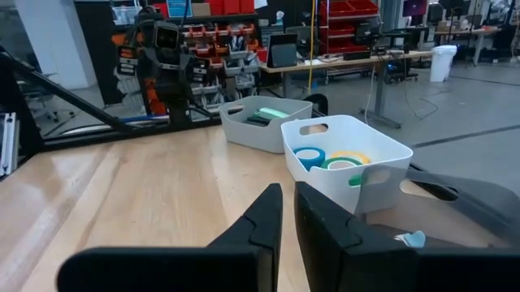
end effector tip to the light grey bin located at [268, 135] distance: 43.5 centimetres
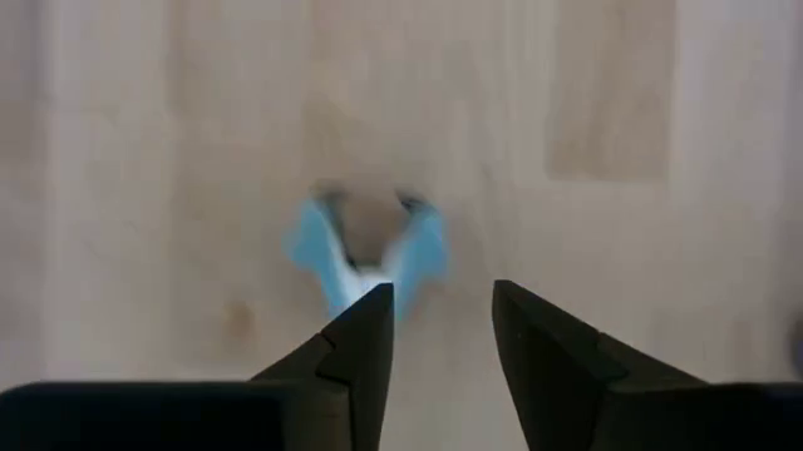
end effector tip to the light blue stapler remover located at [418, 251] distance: 4.0 centimetres
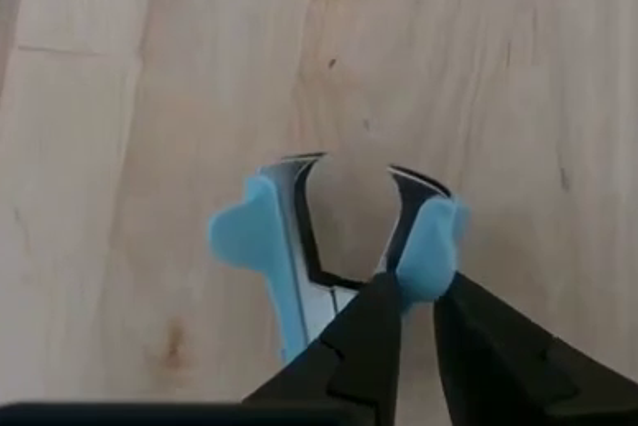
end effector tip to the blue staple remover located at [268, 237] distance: 3.5 centimetres
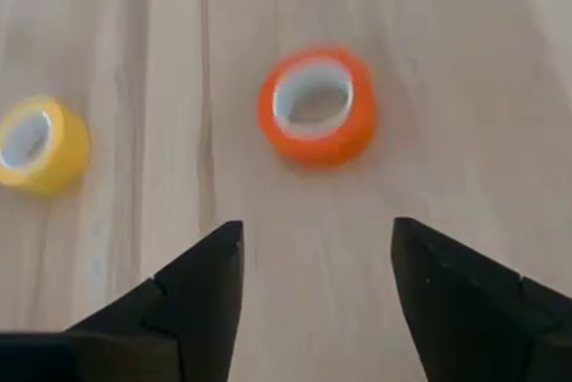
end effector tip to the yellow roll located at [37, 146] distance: 24.9 centimetres
